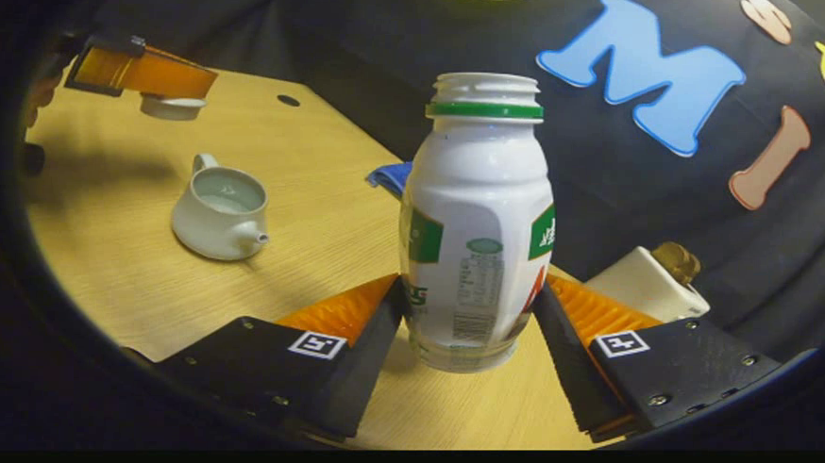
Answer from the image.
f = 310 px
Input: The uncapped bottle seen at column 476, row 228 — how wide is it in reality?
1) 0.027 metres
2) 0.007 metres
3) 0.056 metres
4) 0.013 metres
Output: 3)
